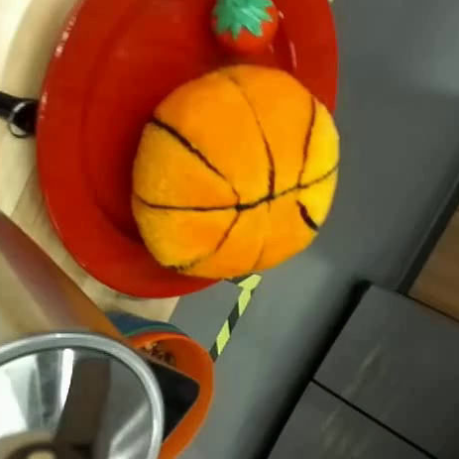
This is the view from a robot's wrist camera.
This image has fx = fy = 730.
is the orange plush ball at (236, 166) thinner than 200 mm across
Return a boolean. true
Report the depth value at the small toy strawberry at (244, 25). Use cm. 46.8 cm
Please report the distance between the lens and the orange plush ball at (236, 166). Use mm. 435 mm
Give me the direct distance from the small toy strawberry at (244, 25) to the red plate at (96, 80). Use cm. 10.3 cm
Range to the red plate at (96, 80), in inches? 17.8 in
